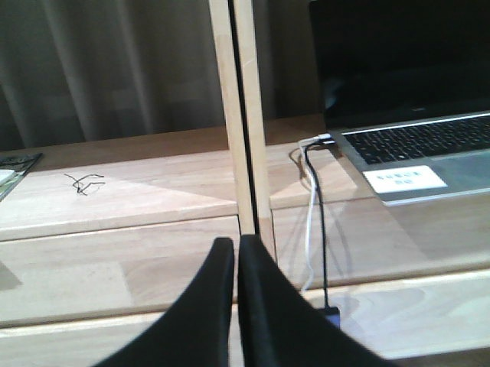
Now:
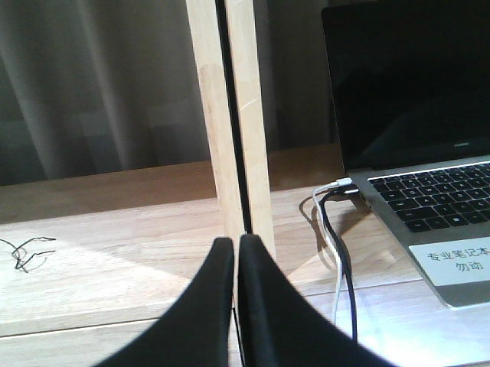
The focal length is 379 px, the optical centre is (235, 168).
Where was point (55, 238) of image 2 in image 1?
[103, 176]
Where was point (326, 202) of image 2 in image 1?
[309, 151]
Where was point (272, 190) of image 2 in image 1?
[269, 144]
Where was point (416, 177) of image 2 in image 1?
[379, 132]
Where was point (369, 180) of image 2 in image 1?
[343, 135]
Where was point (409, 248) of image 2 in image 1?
[364, 173]
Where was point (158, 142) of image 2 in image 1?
[177, 114]
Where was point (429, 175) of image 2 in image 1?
[390, 130]
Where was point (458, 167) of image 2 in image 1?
[413, 125]
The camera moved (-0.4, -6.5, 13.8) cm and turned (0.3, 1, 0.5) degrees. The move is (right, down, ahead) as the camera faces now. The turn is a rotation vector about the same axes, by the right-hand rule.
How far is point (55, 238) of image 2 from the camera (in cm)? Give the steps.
Match in image 1: (103, 176)
Lens distortion: small
Without the rotation = (103, 176) rotated by (-0.3, -1, -0.5) degrees = (96, 179)
Disparity in y = 179 − 238 = -59 px
Pixels from centre = 179 − 168 = 11 px
Depth = (focal length × move down − pixels from centre × move ahead) ÷ disparity = (379 × (-6.5) − 11 × 13.8) ÷ (-59) = (-2463.5 − 151.8) ÷ (-59) = -2615.3 ÷ (-59) = 44.3 cm
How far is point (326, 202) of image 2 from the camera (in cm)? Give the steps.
Match in image 1: (309, 151)
Lens distortion: small
Without the rotation = (309, 151) rotated by (-0.3, -1, -0.5) degrees = (302, 152)
Disparity in y = 152 − 202 = -50 px
Pixels from centre = 152 − 168 = -16 px
Depth = (focal length × move down − pixels from centre × move ahead) ÷ disparity = (379 × (-6.5) − (-16) × 13.8) ÷ (-50) = (-2463.5 − (-220.8)) ÷ (-50) = -2242.7 ÷ (-50) = 44.9 cm
